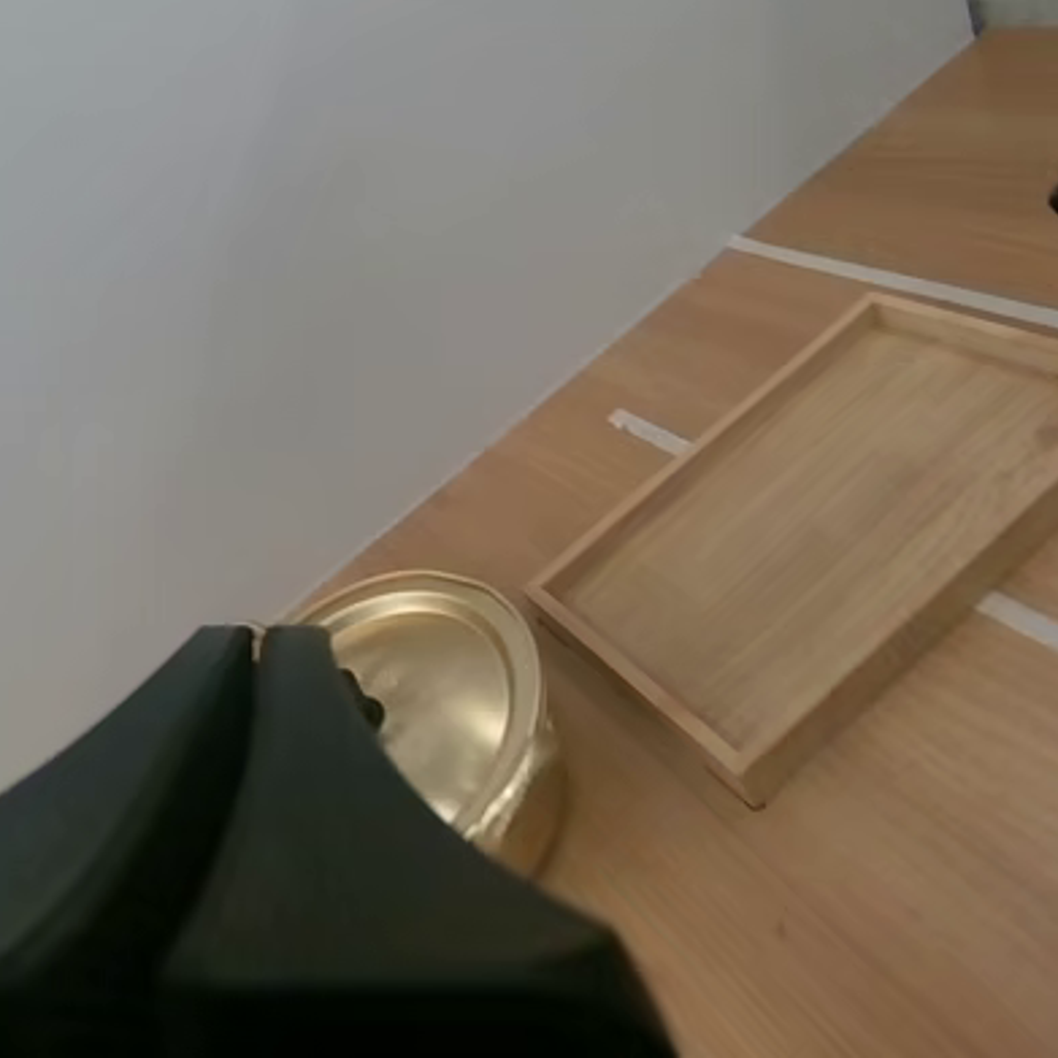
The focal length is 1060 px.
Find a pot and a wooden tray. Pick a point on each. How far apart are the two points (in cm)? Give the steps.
Pot: at (437, 702), depth ≈ 44.6 cm
Wooden tray: at (856, 526), depth ≈ 48.9 cm
Offset in the image plane ≈ 21.0 cm
Depth offset = 48.9 - 44.6 = 4.3 cm
Distance = √(offset in the image plane² + depth offset²) = √(21.0² + 4.3²) = 21.4 cm
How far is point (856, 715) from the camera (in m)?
0.426
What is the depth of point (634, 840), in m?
0.435
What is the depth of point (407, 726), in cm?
44.1
